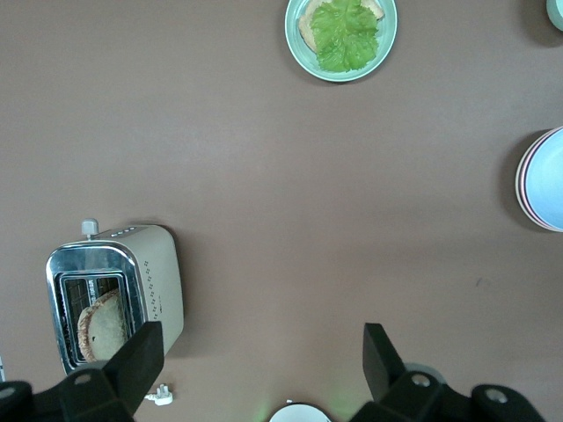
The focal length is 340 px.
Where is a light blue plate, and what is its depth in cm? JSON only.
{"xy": [544, 175], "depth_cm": 61.9}
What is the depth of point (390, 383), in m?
0.112
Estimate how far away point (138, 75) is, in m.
0.654
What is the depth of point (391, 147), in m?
0.651
